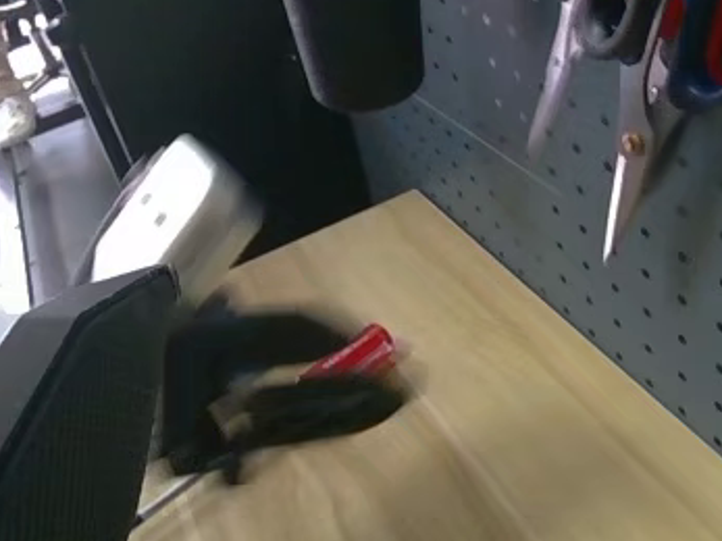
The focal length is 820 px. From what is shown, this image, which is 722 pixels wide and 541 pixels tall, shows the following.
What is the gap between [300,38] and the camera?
1.298ft

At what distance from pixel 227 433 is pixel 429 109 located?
312 mm

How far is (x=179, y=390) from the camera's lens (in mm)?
288

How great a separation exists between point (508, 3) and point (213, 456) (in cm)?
24.8

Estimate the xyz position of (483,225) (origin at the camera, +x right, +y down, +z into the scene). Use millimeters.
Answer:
(82, -30, 550)

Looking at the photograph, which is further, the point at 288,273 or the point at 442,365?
the point at 288,273

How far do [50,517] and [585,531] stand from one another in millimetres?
339

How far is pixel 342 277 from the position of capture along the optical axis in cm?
57.8

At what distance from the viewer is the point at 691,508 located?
36.8 centimetres

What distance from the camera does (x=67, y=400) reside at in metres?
0.076

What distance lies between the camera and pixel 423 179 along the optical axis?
0.632 metres

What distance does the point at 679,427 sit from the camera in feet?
1.329

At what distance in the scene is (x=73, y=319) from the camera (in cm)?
8.3

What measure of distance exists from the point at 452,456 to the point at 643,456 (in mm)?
94

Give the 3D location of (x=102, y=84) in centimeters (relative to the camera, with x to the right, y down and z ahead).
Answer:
(-23.3, -16.9, 74.0)

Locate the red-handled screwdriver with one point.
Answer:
(350, 350)

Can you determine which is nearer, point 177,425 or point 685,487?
point 177,425
